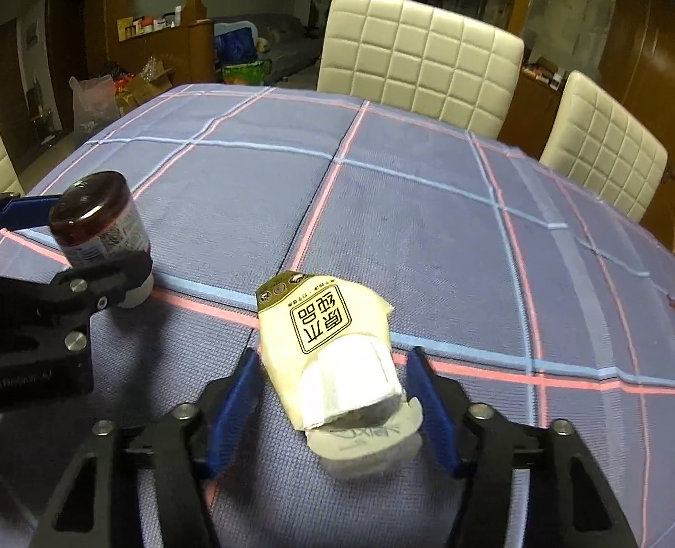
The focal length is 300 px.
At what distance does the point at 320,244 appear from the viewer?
181mm

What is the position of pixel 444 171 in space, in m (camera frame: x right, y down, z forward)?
(0.107, -0.103, 0.269)

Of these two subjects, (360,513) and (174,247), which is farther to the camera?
(174,247)

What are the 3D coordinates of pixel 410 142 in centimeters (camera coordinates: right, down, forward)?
(8.2, -14.7, 30.0)

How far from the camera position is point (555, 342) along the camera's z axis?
156mm

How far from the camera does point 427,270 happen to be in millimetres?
179

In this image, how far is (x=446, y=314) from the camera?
0.160m

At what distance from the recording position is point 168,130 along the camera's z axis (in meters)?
0.269

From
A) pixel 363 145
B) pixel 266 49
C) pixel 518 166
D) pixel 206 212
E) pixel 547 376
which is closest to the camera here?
pixel 547 376

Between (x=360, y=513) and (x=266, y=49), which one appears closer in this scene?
(x=360, y=513)

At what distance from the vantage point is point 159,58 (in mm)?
1427

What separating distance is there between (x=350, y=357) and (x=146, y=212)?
0.603 feet

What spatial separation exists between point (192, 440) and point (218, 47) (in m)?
2.764

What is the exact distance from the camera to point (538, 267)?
200mm

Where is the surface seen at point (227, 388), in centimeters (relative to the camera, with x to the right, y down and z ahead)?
(-3.6, 3.8, 8.8)

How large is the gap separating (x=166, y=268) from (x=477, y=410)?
16.9cm

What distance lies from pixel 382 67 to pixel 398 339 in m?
0.555

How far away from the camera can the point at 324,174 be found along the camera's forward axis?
23.2cm

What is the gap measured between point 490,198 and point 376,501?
0.264 meters

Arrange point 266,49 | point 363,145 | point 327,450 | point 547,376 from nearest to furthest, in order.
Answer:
point 327,450 < point 547,376 < point 363,145 < point 266,49

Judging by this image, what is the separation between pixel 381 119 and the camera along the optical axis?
33.5cm

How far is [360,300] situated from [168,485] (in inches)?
3.38

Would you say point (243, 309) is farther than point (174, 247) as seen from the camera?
No
